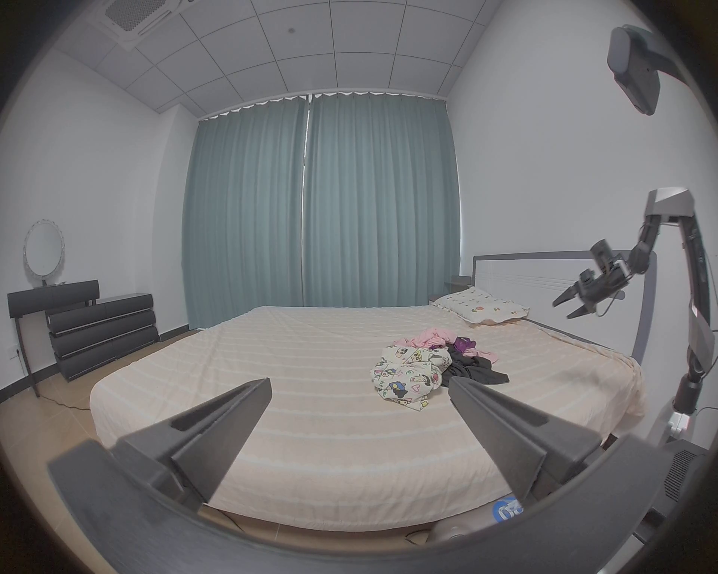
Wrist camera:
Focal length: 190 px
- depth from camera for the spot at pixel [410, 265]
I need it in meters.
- 2.0 m.
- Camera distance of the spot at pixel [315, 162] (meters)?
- 1.8 m.
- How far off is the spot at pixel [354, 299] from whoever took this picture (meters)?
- 2.0 m.
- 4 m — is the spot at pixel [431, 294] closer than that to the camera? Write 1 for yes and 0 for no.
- 1
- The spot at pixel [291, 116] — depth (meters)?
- 1.8 m.
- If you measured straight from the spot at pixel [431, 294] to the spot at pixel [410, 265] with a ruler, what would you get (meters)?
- 0.4 m.
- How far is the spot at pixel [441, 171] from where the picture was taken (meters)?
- 1.9 m.
